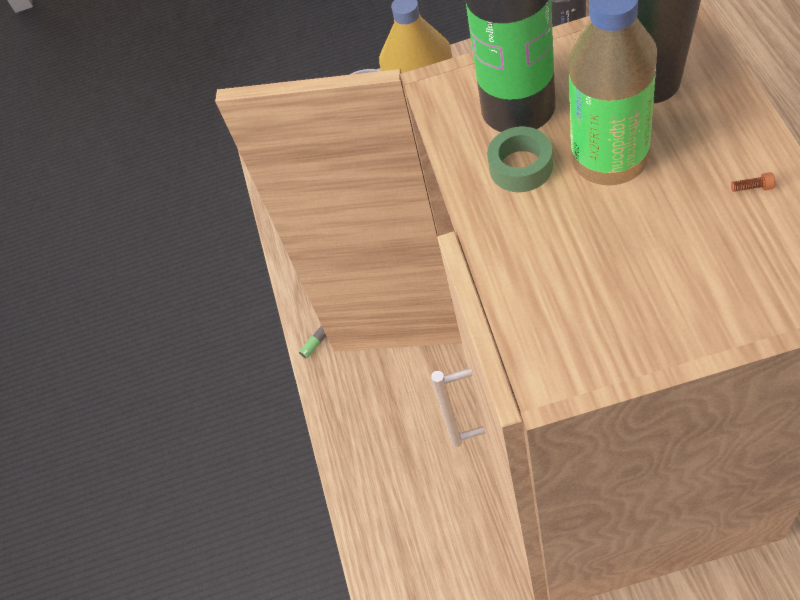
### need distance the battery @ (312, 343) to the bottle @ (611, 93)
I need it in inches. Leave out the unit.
26.2

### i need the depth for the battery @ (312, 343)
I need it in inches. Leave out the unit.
47.9

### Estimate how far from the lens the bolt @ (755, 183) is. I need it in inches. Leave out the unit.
26.8

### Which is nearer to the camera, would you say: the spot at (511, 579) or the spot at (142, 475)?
spot at (511, 579)

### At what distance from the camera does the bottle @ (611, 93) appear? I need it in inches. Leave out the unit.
24.9

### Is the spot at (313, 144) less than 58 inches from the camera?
yes

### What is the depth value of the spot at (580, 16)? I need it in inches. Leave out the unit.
55.5

